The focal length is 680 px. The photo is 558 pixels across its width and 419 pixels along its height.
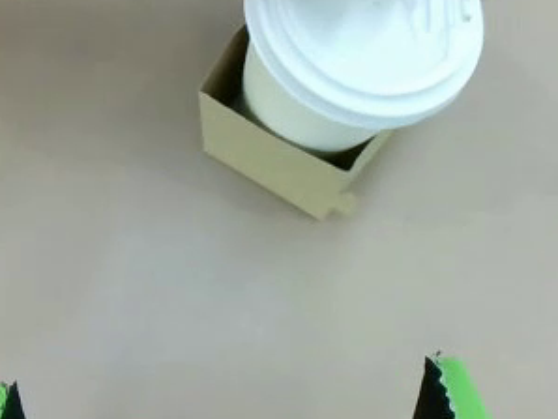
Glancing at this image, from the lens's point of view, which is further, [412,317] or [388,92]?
[412,317]

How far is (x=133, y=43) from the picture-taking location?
0.415 metres

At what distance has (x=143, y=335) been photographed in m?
0.377

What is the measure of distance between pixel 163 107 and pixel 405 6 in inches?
8.33

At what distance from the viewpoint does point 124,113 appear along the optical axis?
15.92 inches

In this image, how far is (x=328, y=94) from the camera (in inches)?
8.92

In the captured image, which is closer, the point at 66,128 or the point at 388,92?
the point at 388,92

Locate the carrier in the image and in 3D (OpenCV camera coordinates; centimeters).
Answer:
[289, 146], at (0.5, -2.9, 31.5)

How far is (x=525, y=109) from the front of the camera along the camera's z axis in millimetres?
436

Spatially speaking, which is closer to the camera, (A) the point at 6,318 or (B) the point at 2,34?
(A) the point at 6,318

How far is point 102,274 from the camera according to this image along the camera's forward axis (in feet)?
1.252

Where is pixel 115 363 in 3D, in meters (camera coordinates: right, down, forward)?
(-0.092, 0.088, 0.371)

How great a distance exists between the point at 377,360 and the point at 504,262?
4.04 inches

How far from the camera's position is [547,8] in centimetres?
45.8

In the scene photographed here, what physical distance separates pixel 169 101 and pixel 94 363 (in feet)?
0.538

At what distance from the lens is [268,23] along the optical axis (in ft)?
0.746

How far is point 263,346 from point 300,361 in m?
0.023

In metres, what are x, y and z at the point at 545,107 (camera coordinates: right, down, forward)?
(0.184, -0.069, 0.439)
